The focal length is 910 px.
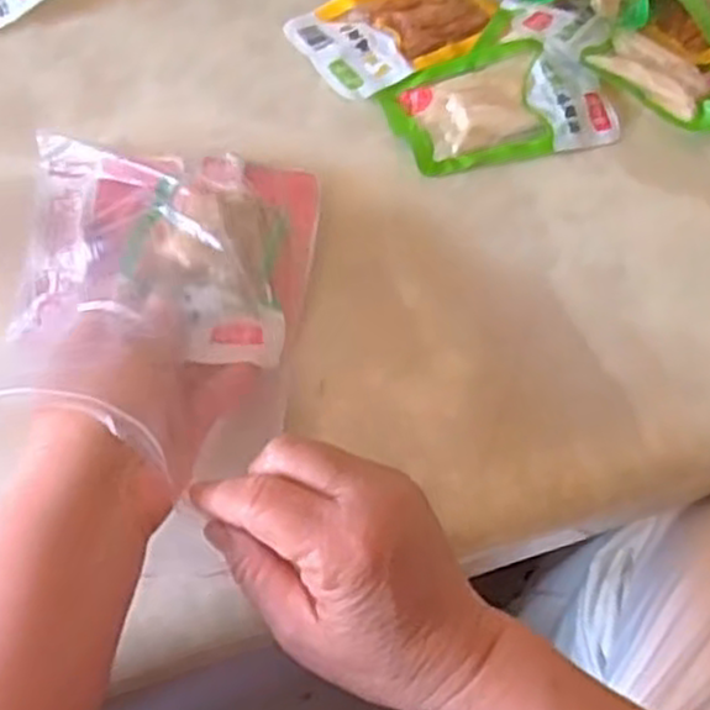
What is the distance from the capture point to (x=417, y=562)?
343mm

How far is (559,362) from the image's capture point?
18.53 inches

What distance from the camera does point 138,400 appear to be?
0.34m

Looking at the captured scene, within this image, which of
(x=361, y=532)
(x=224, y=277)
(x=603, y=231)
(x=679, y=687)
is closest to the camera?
(x=361, y=532)

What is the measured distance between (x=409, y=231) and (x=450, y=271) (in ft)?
0.10

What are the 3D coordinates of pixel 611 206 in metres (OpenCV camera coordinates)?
(0.147, -0.086, 0.528)

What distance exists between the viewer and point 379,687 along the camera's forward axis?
1.112ft

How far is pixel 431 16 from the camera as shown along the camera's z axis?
572mm

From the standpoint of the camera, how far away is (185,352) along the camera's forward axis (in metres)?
0.40

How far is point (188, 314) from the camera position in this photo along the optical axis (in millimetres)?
411

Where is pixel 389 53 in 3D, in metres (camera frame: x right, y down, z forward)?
(0.021, -0.188, 0.559)

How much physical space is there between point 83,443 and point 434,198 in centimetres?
26.6

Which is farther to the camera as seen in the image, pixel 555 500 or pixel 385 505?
pixel 555 500

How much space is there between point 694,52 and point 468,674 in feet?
1.45

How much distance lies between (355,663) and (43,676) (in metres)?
0.11

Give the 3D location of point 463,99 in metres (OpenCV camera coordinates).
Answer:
(0.065, -0.154, 0.542)

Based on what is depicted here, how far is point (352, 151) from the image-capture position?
520 millimetres

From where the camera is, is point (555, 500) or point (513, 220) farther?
point (513, 220)

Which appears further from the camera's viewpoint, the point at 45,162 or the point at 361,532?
the point at 45,162

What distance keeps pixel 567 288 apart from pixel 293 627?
247 millimetres

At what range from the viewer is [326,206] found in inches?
19.74

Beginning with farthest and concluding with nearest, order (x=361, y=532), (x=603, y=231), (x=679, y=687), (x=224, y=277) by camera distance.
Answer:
1. (x=603, y=231)
2. (x=679, y=687)
3. (x=224, y=277)
4. (x=361, y=532)

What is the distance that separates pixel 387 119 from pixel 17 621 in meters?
0.35
